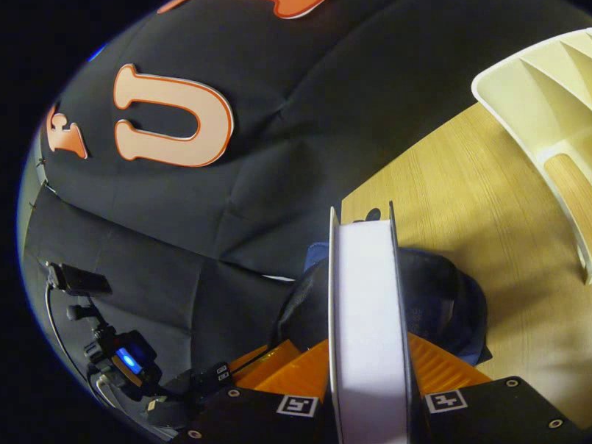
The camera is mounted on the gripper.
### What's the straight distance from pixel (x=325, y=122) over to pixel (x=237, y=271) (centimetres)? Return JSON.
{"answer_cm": 61.1}

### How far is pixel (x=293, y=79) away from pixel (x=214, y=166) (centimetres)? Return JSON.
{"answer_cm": 29.4}

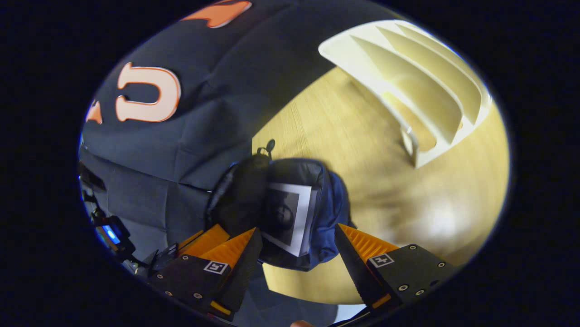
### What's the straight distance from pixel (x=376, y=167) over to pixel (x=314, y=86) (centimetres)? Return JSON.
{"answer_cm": 37.8}

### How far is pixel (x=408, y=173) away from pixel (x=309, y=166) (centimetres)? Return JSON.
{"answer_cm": 21.3}

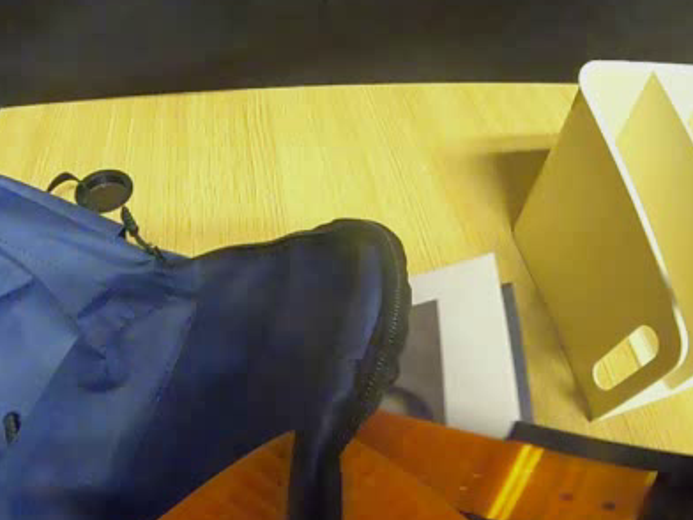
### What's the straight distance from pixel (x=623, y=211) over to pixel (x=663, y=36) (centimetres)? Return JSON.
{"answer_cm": 39.5}

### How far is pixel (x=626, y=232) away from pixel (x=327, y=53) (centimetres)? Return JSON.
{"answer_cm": 35.2}

